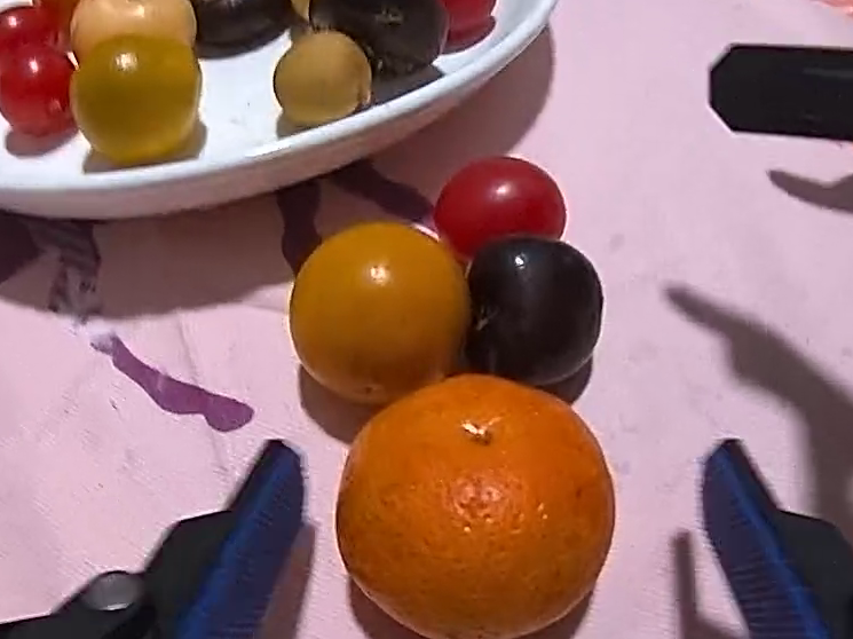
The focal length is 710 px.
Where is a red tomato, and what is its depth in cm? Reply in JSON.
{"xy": [488, 200], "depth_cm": 16.1}
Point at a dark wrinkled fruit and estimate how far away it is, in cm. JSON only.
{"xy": [539, 304], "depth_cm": 14.1}
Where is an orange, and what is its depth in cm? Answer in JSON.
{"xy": [475, 490], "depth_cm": 9.9}
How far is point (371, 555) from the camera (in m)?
0.102
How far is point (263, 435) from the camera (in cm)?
14.2
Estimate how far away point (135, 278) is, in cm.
16.6
